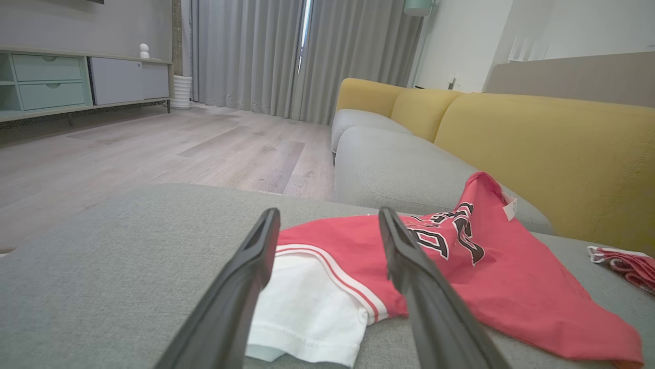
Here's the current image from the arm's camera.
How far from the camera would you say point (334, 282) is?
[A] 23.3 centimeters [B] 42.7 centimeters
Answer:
A
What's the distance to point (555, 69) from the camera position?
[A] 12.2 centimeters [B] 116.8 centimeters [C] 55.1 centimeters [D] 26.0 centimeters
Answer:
B
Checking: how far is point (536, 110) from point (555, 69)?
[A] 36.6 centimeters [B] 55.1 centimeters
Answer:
B
